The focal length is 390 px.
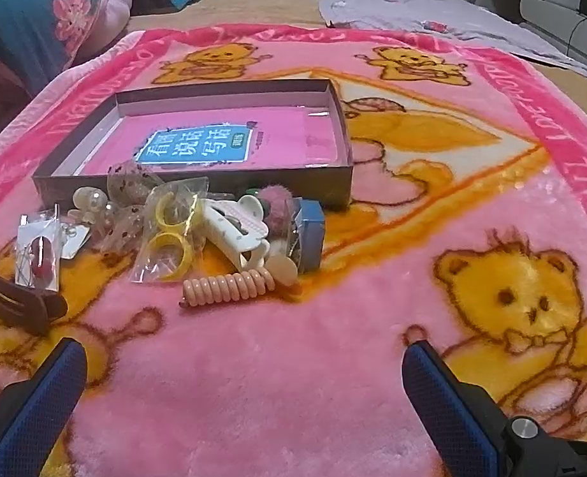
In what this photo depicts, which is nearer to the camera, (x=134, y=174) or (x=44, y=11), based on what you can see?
(x=134, y=174)

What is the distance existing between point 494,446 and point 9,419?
0.105m

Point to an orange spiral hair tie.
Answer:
(229,289)

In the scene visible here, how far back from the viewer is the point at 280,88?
1.587 feet

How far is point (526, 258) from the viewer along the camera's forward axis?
0.932 ft

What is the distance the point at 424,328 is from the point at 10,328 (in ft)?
0.960

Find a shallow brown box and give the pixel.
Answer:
(69, 182)

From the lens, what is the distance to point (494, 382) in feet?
0.689

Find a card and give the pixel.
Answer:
[38,256]

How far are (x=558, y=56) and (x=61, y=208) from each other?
116.2 centimetres

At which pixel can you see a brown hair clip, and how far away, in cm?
(18, 305), 22.1 cm

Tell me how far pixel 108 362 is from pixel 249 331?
92 millimetres

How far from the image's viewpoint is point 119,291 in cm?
25.4

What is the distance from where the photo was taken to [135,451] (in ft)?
0.614

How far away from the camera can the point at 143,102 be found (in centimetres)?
49.1

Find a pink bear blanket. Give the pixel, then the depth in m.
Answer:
(248, 421), 0.199 m

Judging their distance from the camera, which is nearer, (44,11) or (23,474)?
(23,474)

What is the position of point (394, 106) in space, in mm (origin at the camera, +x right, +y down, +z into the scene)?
(141, -178, 503)

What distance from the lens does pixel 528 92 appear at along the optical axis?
1.902 ft

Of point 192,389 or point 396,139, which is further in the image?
point 396,139

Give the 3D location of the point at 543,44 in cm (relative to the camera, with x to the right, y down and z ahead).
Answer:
(77.7, -56.7, 89.3)

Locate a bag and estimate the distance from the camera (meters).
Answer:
(171,240), 0.272 meters

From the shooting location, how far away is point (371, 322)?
9.58 inches
